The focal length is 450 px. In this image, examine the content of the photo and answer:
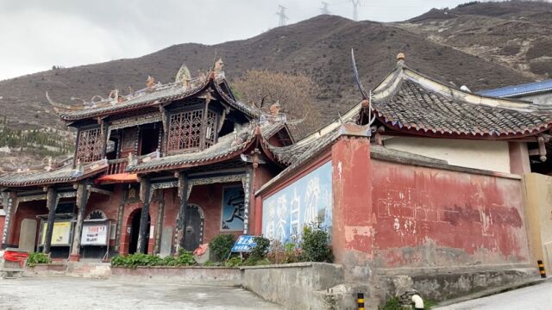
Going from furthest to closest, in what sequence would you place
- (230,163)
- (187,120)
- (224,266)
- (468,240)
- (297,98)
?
1. (297,98)
2. (187,120)
3. (230,163)
4. (224,266)
5. (468,240)

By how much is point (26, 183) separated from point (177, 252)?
371 inches

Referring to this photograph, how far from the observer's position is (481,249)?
826 centimetres

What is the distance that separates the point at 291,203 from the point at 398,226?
3253mm

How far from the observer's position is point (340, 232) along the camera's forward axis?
674 cm

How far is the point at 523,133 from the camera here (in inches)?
372

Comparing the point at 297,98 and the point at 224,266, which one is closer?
the point at 224,266

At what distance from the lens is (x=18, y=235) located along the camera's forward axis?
71.5 ft

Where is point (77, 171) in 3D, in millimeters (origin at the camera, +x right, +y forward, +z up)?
(-8499, 19281, -719)

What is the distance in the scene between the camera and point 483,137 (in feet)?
31.0

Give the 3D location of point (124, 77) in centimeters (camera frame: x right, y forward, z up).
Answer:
(-2580, 7688, 1330)

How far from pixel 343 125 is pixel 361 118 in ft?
7.10

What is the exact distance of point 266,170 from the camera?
15.6 metres

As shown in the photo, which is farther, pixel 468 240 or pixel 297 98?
pixel 297 98

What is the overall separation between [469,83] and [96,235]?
49997mm

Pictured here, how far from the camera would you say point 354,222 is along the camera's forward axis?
265 inches

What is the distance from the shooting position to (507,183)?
356 inches

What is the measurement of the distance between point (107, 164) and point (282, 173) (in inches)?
480

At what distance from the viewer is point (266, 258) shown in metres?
10.3

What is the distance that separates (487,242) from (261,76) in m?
38.2

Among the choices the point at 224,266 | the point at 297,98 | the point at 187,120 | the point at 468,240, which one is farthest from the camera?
the point at 297,98

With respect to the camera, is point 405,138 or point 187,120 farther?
point 187,120

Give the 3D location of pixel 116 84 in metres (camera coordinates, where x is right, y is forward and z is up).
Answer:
(-25.62, 72.62, 11.32)
